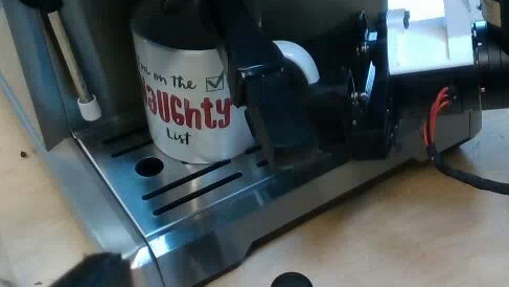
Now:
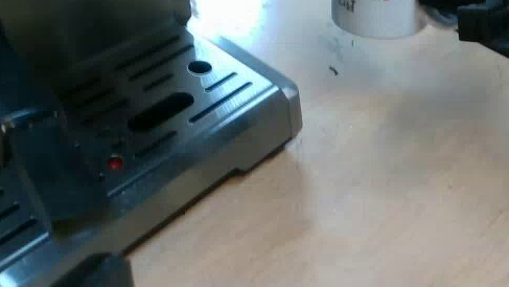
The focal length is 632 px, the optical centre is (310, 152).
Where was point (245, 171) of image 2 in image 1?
[421, 162]
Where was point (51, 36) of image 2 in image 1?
[270, 27]
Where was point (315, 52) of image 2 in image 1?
hidden
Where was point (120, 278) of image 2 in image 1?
on the gripper
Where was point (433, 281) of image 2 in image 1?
out of view
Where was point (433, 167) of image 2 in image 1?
out of view
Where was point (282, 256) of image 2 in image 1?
[449, 244]
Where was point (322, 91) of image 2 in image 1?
hidden
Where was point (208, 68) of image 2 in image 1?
hidden
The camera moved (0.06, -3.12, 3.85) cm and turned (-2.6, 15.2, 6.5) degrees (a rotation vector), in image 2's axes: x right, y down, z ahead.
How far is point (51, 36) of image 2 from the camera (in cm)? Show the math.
In image 1: (270, 27)
Lens distortion: small
With the camera's turn undone = (270, 27) rotated by (2.6, -15.2, -6.5) degrees = (77, 4)
Parallax in y = 4 − 36 = -32 px
Pixels from centre = 4 − 152 = -148 px
Depth = (focal length × move down − pixels from centre × move ahead) ÷ parallax = (632 × (-3.12) − (-148) × 3.85) ÷ (-32) = (-1971.84 − (-569.8)) ÷ (-32) = -1402.04 ÷ (-32) = 43.8 cm
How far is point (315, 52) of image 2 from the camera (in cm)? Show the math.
In image 1: hidden, so can't triangulate
Estimated depth ≈ 62.6 cm
